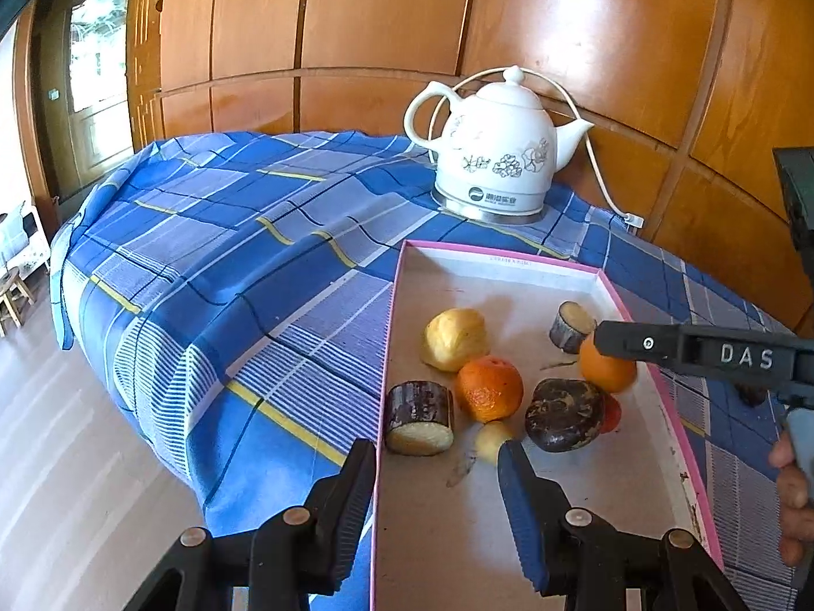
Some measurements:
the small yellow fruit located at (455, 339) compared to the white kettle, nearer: the small yellow fruit
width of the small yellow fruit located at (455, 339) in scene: 1.7 inches
